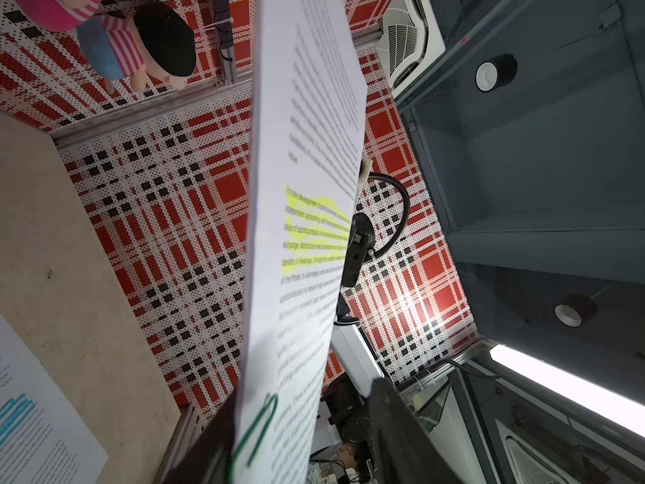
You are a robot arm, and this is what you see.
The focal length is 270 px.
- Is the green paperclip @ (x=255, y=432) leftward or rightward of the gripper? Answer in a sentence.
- Relative to my fingers, the green paperclip @ (x=255, y=432) is on my left.
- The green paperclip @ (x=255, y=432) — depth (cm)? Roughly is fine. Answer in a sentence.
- In this image, the depth of the green paperclip @ (x=255, y=432) is roughly 8 centimetres.
